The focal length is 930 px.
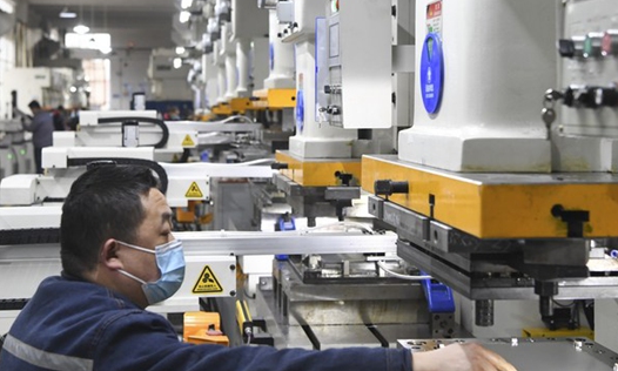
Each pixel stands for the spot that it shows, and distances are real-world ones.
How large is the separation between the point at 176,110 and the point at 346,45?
596 inches

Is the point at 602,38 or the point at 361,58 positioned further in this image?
the point at 361,58

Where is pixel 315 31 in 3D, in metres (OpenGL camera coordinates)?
(0.03, 0.72, -4.30)

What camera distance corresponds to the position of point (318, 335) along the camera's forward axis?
3.43 meters

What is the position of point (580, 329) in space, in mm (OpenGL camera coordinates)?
(1074, -568, -3695)

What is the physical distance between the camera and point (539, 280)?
2.12m

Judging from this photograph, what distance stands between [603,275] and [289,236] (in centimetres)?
128

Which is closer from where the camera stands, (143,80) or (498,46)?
(498,46)

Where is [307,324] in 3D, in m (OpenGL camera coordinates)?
(-0.01, -0.53, -3.56)

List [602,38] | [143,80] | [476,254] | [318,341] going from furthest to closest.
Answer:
[143,80] → [318,341] → [476,254] → [602,38]

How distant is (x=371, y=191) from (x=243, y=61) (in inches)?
227

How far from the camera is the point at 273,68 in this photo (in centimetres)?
603

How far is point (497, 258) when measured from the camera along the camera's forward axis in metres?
2.23

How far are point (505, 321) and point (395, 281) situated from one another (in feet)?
2.23

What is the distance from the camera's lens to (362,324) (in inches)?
142

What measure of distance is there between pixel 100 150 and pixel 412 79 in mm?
2556

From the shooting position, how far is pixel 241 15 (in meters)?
8.07

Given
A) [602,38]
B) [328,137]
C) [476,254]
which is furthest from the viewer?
[328,137]

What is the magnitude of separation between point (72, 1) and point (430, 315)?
24.9 meters

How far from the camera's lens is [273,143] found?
24.4 feet

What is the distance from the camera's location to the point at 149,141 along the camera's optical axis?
710 centimetres

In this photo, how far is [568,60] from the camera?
198 centimetres

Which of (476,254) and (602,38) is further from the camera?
(476,254)
